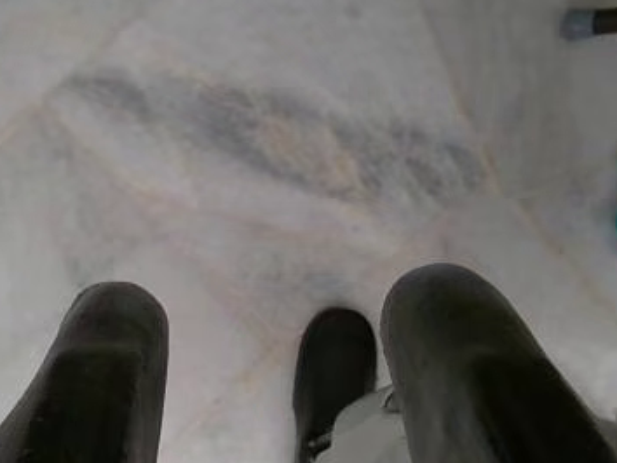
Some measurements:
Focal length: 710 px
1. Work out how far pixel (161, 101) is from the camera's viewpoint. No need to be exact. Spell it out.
Sixty-five centimetres
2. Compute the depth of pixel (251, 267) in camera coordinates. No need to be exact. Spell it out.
Sixty-four centimetres
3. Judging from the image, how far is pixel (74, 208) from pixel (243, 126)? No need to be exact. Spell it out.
Seventeen centimetres
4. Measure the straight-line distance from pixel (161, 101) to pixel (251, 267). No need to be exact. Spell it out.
Seventeen centimetres
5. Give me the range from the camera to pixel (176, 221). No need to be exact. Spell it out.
Sixty-four centimetres
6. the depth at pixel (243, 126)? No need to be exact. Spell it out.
Sixty-five centimetres
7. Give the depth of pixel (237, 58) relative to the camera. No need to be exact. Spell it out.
Sixty-five centimetres
